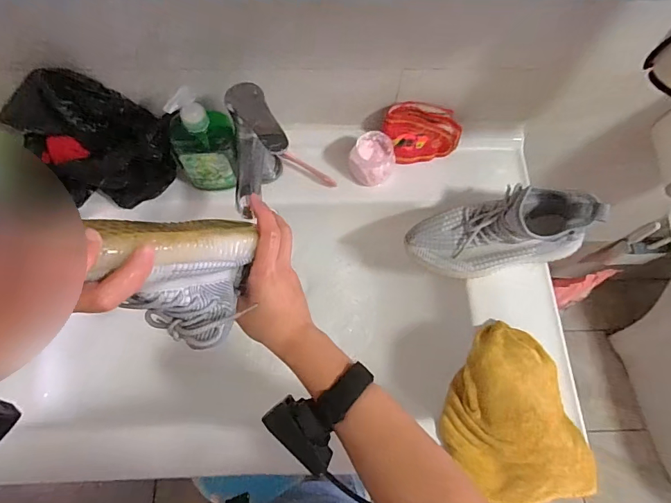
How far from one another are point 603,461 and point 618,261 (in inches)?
25.87

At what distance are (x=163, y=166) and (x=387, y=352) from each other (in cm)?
42.6

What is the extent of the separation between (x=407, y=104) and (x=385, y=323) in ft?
1.08

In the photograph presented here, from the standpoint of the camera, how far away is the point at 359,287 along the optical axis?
0.69m

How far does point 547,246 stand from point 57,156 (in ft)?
2.20

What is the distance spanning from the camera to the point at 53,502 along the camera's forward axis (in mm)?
691

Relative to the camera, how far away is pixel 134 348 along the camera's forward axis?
57.3cm

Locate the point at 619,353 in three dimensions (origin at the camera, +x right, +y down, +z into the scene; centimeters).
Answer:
(88.9, 31.8, 129.7)

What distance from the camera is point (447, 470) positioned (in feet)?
1.10

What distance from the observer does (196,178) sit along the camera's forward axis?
57.7 centimetres

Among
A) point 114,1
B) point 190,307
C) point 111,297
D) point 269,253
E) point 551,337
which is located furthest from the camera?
point 551,337

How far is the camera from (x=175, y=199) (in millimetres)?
602

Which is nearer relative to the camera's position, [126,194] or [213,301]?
[213,301]

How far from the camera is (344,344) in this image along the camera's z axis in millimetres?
663

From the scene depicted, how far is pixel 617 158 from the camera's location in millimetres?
891

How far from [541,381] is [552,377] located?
0.02 metres

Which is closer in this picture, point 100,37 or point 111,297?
point 111,297

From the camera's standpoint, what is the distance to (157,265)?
0.28m

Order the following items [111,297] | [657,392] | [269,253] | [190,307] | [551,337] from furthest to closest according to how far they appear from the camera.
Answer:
1. [657,392]
2. [551,337]
3. [269,253]
4. [190,307]
5. [111,297]

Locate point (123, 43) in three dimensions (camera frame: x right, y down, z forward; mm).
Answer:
(-264, -259, 515)

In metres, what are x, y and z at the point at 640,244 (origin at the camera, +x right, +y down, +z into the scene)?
(0.772, -0.017, 1.046)

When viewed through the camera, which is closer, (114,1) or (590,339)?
(114,1)

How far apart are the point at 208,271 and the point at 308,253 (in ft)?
1.23
